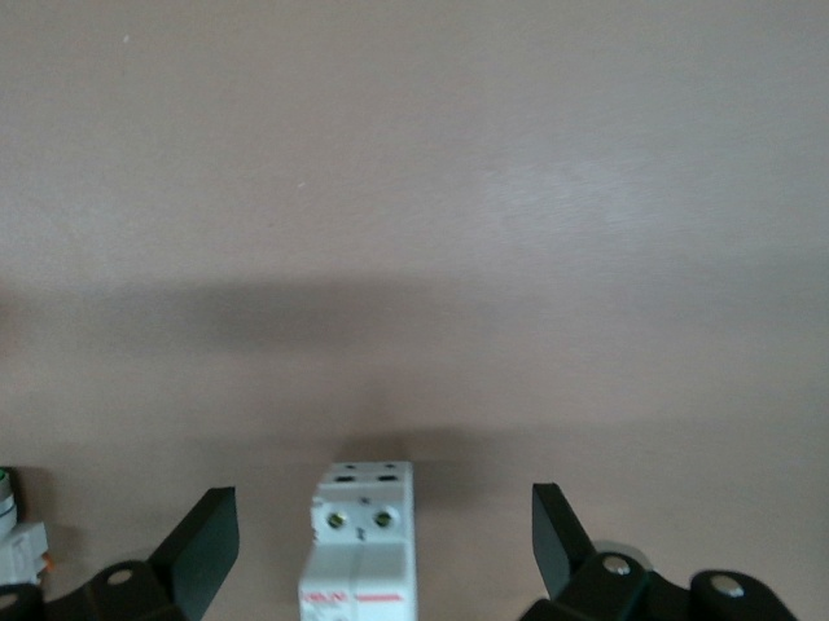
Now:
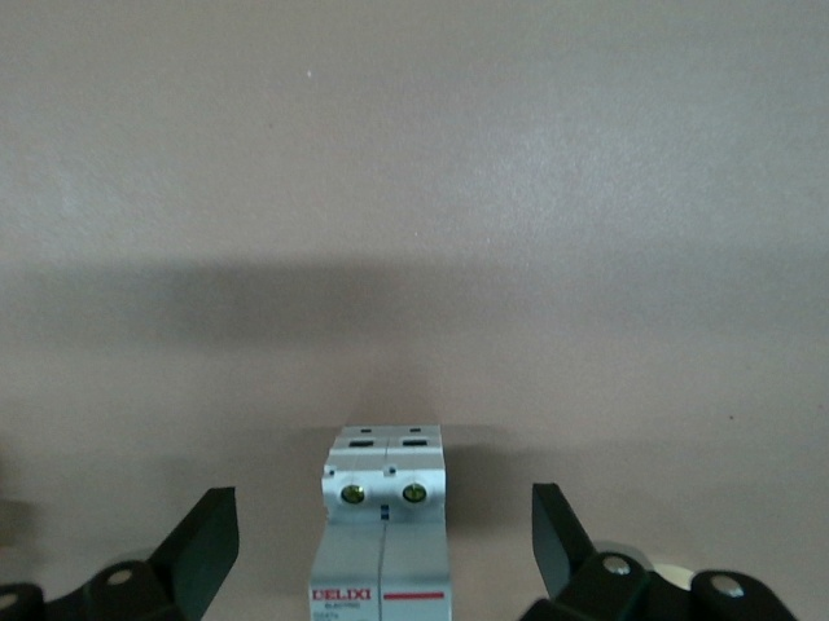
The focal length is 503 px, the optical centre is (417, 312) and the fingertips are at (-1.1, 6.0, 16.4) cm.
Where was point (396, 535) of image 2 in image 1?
[368, 551]
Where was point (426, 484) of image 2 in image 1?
[394, 511]
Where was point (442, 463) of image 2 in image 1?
[408, 494]
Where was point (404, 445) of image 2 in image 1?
[378, 480]
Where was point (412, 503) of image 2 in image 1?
[382, 527]
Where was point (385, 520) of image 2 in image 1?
[359, 540]
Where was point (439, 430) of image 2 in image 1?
[408, 465]
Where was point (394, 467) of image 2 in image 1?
[369, 498]
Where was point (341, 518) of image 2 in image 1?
[326, 538]
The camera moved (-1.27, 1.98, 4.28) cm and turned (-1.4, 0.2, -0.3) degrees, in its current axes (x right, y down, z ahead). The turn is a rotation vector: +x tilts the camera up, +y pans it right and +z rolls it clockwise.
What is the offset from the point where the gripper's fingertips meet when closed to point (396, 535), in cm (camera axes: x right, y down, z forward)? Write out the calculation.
Same point in image 1: (368, 551)
Lens distortion: small
Corrected for the turn = (368, 551) rotated by (1.4, -0.2, 0.3) degrees = (366, 536)
Shift in x = 366 − 396 = -30 px
Pixels from centre = 366 − 417 = -51 px
Depth = (focal length × move right − pixels from centre × move ahead) / shift = (503 × (-1.27) − (-51) × 4.28) / (-30) = (-638.81 − (-218.28)) / (-30) = -420.53 / (-30) = 14.0 cm
Right of the camera = (x − centre x) × depth / focal length = (396 − 417) × 14.0 / 503 = -0.6 cm
Down from the camera = (y − centre y) × depth / focal length = (535 − 312) × 14.0 / 503 = 6.2 cm
Offset = (right, down, depth) − fingertips = (-0.6, 6.2, 14.0) − (-1.1, 6.0, 16.4) = (0.5, 0.2, -2.4) cm
Would closing now pinch that exact spot? yes
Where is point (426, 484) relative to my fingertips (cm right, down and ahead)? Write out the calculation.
Same point in image 1: (394, 511)
Lens distortion: small
Corrected for the turn = (394, 511) rotated by (1.4, -0.2, 0.3) degrees = (391, 497)
Shift in x = 391 − 426 = -35 px
Pixels from centre = 391 − 417 = -26 px
Depth = (focal length × move right − pixels from centre × move ahead) / shift = (503 × (-1.27) − (-26) × 4.28) / (-35) = (-638.81 − (-111.28)) / (-35) = -527.53 / (-35) = 15.1 cm
Right of the camera = (x − centre x) × depth / focal length = (426 − 417) × 15.1 / 503 = 0.3 cm
Down from the camera = (y − centre y) × depth / focal length = (484 − 312) × 15.1 / 503 = 5.2 cm
Offset = (right, down, depth) − fingertips = (0.3, 5.2, 15.1) − (-1.1, 6.0, 16.4) = (1.4, -0.8, -1.3) cm
Would closing now pinch that exact spot? yes
